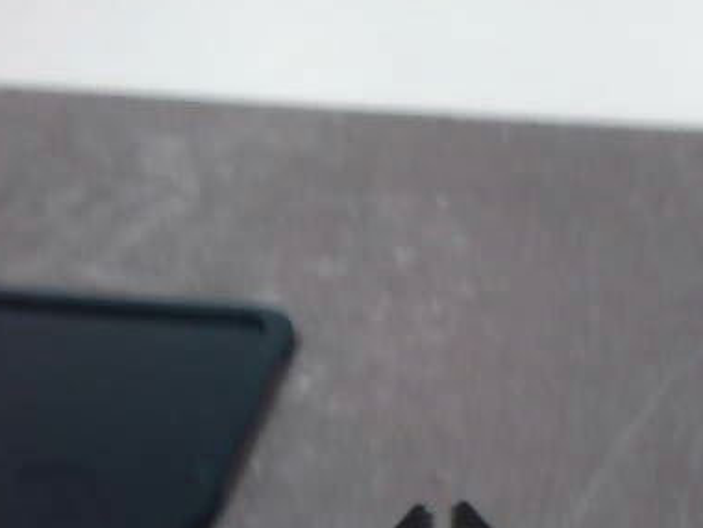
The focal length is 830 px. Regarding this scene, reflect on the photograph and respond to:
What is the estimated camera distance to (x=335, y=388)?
0.36 metres

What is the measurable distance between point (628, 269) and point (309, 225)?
19.1cm

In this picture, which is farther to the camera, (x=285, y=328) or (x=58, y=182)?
(x=58, y=182)

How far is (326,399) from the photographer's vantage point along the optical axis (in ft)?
1.17

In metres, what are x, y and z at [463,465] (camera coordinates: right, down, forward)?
(0.043, 0.078, 0.315)

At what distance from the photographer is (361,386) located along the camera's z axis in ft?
1.20

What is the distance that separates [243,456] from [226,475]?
0.01 metres

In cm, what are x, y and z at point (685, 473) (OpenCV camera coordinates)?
(12.9, 8.0, 30.7)

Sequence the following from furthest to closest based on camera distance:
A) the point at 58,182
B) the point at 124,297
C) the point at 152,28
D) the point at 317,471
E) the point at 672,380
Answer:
the point at 152,28 > the point at 58,182 > the point at 124,297 > the point at 672,380 > the point at 317,471

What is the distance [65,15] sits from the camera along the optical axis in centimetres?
74.0

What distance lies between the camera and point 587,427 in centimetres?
33.5

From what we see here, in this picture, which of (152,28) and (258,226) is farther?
(152,28)

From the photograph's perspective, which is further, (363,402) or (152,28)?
(152,28)

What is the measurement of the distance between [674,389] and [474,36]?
0.41 metres

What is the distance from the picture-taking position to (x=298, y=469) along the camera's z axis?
0.32 meters

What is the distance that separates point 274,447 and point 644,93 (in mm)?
493

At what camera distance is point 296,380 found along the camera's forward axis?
36.7 cm

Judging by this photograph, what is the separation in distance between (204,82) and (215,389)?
0.44 m

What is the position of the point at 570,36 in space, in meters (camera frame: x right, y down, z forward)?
(0.175, -0.182, 0.671)

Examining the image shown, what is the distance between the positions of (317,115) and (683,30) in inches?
11.86

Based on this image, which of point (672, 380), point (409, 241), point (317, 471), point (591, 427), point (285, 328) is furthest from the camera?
point (409, 241)

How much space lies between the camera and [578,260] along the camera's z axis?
474 mm

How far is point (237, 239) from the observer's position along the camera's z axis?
495 millimetres
